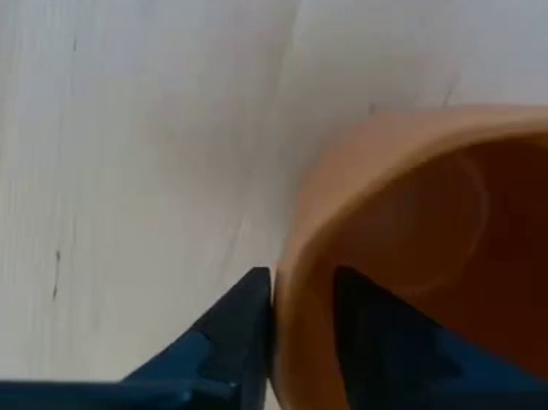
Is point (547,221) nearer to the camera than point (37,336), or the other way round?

point (547,221)

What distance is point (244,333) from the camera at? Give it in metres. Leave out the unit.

0.071

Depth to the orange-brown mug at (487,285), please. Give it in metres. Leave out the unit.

0.166

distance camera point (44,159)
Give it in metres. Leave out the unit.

0.172

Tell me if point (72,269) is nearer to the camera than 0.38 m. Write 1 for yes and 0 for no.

1

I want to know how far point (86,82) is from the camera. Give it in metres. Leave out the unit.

0.164

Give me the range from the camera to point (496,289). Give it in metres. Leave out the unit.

0.163

